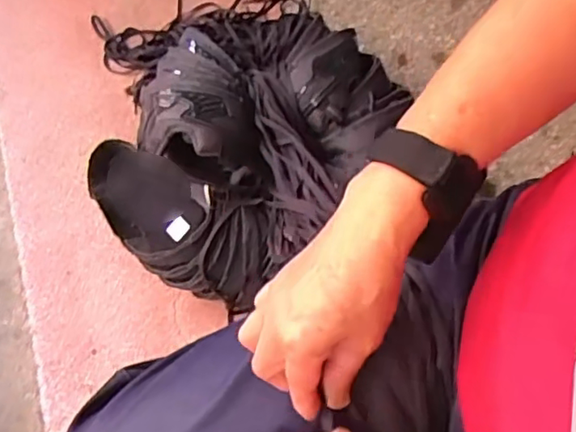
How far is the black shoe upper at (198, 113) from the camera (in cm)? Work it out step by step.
Edges: (206, 34), (206, 183)
Actual size ≈ 18.8 cm
Apparent size = 183 − 34 = 149 px
Focal length ≈ 600 px
Distance from the camera = focal length × actual size / apparent size = 600 × 18.8 / 149 = 75.7 cm
